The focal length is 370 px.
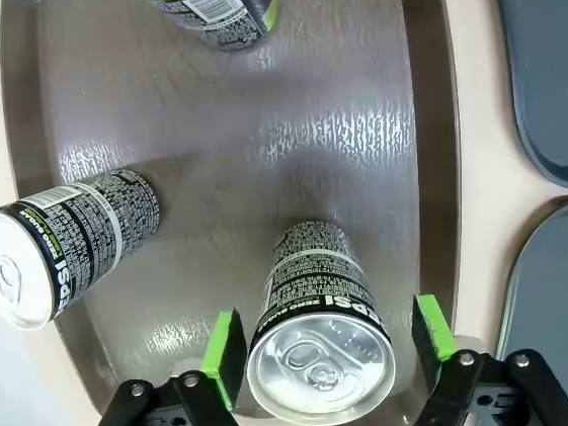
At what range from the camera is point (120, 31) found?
0.199 meters

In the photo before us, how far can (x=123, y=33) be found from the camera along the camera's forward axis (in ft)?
0.654

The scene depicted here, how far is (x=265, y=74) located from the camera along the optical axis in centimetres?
20.3

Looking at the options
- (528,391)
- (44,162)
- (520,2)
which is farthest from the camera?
(44,162)

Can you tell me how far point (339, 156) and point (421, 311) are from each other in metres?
0.115

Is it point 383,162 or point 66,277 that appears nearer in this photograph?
point 66,277

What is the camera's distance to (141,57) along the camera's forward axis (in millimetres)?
203

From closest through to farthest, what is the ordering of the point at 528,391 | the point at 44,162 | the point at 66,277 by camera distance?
1. the point at 528,391
2. the point at 66,277
3. the point at 44,162

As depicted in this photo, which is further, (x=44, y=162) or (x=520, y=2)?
(x=44, y=162)

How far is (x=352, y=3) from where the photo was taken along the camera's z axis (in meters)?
0.187

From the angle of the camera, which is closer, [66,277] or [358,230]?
[66,277]

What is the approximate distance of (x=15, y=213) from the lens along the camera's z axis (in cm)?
11.6

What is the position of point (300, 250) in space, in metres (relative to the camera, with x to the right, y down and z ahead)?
(0.007, 0.017, 0.169)

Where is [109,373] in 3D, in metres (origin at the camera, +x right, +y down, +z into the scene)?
(-0.152, 0.140, 0.273)

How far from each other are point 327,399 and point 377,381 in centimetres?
1.9

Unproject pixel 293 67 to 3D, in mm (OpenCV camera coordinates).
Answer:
(5, -84, 201)

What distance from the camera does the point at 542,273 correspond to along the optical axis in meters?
0.228

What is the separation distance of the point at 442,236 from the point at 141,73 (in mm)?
214

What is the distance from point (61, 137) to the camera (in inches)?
8.67

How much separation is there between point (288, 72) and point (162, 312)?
0.607ft

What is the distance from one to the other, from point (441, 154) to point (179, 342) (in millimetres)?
224

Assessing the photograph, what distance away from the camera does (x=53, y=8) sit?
195 millimetres

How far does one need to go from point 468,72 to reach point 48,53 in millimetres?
283
